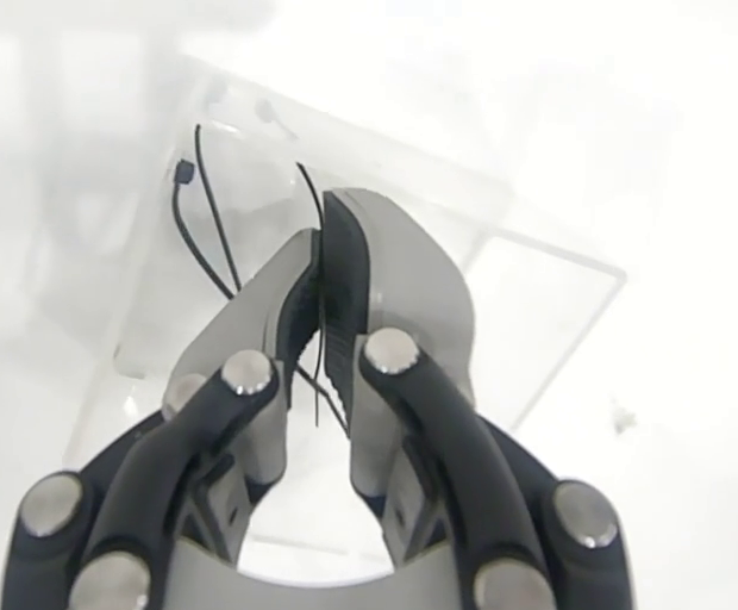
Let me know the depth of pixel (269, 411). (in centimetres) 7.6
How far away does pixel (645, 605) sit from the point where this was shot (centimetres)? 27.7
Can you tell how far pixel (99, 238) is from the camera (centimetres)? 12.6
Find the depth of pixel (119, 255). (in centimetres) 12.9
